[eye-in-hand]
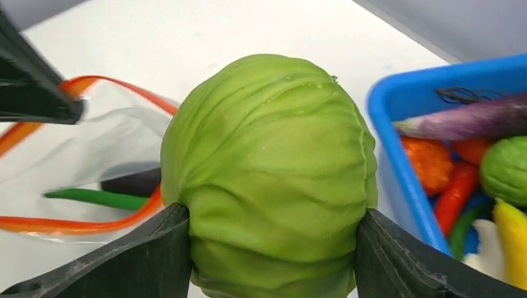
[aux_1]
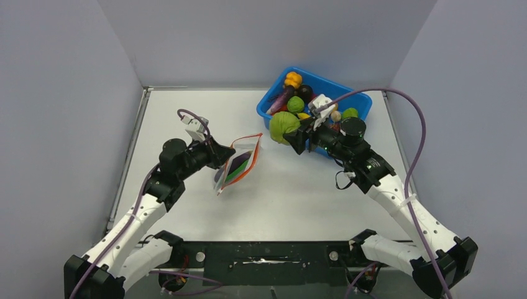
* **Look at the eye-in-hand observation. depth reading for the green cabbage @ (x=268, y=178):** 4.6 inches
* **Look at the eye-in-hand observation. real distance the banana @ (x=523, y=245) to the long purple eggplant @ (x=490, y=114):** 5.1 inches
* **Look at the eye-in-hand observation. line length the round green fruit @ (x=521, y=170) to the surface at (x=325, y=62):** 12.6 inches
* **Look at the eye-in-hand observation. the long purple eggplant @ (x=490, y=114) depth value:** 15.6 inches
